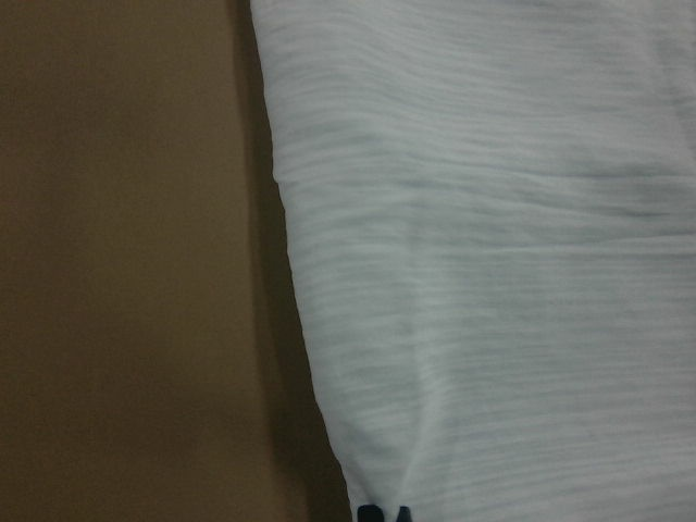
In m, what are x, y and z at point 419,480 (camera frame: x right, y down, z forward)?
(0.022, 0.067, 0.158)

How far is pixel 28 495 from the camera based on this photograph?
0.149 m

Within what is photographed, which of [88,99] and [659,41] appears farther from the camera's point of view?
[659,41]

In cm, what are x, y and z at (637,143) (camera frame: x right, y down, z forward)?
(12.2, -5.1, 21.3)

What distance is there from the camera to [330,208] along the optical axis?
0.164 meters

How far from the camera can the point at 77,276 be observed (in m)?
0.162

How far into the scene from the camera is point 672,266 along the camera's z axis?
0.207m

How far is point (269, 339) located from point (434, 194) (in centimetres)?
7.8

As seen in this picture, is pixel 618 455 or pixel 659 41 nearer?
pixel 618 455

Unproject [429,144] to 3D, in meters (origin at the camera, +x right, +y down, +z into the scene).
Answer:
(0.030, -0.045, 0.189)

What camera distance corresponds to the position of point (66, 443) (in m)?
0.154

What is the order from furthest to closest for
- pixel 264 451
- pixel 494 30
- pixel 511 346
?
pixel 494 30 → pixel 511 346 → pixel 264 451

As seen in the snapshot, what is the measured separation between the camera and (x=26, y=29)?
173 mm

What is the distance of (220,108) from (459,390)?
5.13 inches

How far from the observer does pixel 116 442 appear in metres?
0.156

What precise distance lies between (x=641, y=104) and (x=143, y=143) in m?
0.204

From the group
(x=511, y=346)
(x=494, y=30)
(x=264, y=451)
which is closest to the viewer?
(x=264, y=451)

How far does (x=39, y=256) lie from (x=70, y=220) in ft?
0.048

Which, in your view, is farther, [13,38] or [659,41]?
[659,41]

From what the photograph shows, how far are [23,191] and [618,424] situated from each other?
8.81 inches

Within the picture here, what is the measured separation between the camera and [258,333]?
169mm

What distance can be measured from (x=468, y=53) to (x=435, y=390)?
0.135 m

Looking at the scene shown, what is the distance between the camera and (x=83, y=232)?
0.541 ft
